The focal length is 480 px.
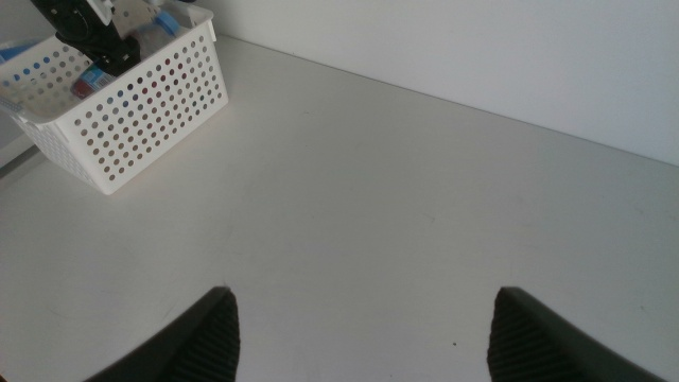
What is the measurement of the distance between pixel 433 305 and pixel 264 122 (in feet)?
1.274

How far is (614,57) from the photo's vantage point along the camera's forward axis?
1.796 ft

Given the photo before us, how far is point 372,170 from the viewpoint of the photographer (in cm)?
64.2

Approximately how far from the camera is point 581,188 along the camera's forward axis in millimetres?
578

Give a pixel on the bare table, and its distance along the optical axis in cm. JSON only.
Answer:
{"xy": [403, 213], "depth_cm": 58.6}

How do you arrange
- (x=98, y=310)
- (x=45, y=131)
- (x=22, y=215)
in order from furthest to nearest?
1. (x=22, y=215)
2. (x=45, y=131)
3. (x=98, y=310)

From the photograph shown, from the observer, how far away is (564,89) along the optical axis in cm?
60.9

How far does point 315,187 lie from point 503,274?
0.256 metres

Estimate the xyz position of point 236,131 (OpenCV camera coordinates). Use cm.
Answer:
(-15.7, -9.0, 73.1)

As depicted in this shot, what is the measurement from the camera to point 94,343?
1.683ft

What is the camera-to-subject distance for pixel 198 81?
700 mm

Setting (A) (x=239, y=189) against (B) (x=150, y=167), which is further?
(B) (x=150, y=167)

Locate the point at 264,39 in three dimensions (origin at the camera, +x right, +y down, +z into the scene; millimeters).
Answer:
(-134, -272, 869)

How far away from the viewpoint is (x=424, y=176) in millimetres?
624

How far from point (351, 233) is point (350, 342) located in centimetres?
13.5

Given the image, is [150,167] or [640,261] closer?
[640,261]

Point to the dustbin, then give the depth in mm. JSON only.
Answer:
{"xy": [128, 110], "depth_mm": 616}

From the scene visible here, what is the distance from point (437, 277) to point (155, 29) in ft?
1.760

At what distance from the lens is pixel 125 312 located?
535mm
